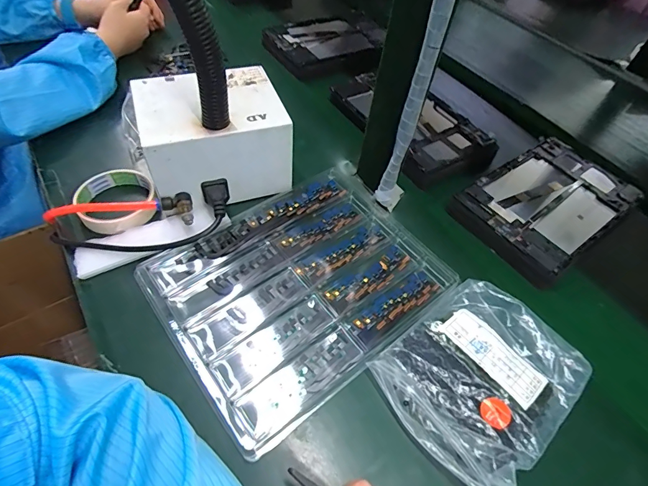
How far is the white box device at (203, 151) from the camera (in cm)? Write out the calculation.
Endpoints: (124, 135), (293, 135)
Real size ≈ 20.0 cm
Size in the image = 293 - 124 = 169 px
Focal length ≈ 380 px
Distance = focal length * real size / size in the image = 380 * 20.0 / 169 = 45.0 cm
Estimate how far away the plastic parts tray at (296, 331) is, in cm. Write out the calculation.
Endpoints: (189, 370), (410, 232)
Real size ≈ 27.6 cm
Size in the image = sqrt((410 - 189)^2 + (370 - 232)^2) = 261 px
Distance = focal length * real size / size in the image = 380 * 27.6 / 261 = 40.2 cm
